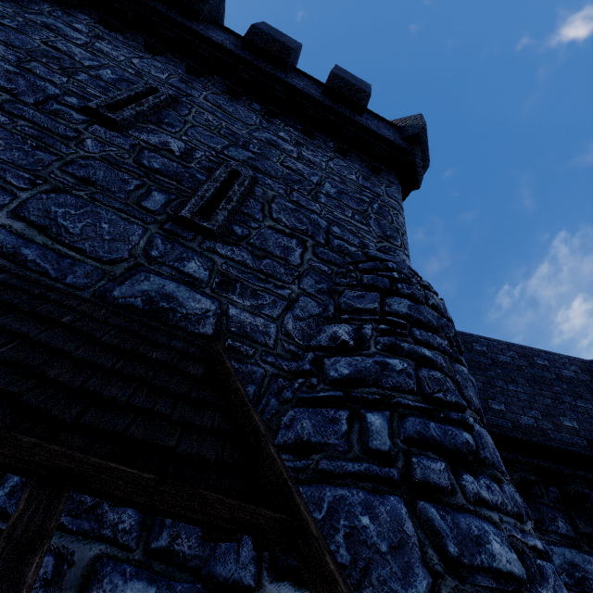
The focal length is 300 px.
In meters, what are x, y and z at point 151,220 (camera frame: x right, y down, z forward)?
(-1.84, -0.96, 3.77)

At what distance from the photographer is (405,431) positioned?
260 centimetres

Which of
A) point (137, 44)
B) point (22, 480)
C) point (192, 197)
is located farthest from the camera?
point (137, 44)

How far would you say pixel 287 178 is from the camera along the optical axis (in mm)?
5824

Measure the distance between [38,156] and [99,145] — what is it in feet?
2.60

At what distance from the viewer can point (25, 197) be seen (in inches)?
128

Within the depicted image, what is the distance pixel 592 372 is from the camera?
7246mm

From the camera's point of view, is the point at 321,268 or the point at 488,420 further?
the point at 488,420

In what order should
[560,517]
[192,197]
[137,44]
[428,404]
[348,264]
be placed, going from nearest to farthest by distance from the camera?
1. [428,404]
2. [192,197]
3. [348,264]
4. [560,517]
5. [137,44]

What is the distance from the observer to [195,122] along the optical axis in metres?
5.71

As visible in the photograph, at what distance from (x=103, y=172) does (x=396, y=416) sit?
4616 mm

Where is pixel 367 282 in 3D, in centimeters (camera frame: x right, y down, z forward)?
(105, -21, 438)

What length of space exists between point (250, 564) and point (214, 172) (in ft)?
16.0

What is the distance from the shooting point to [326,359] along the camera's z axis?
3.29 m

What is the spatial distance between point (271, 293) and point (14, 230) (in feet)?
8.93

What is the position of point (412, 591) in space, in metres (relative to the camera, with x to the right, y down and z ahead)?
(0.69, 1.75, 1.76)

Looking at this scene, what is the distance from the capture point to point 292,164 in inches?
247

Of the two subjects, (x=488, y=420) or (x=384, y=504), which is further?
(x=488, y=420)

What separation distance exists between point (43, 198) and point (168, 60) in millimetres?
5744

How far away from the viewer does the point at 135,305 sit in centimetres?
301

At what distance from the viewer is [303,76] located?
9000 mm

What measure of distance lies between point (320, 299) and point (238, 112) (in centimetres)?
527

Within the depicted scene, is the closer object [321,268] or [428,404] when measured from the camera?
[428,404]
